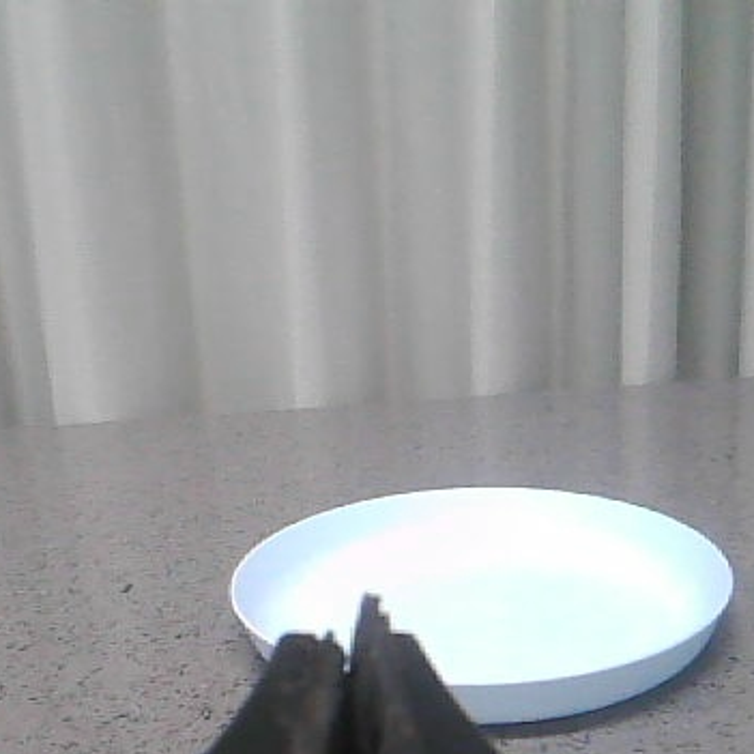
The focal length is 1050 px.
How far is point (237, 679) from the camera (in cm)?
37.0
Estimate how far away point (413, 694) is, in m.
0.102
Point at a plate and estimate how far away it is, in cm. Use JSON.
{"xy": [553, 602], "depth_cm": 41.3}
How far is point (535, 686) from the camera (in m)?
0.317
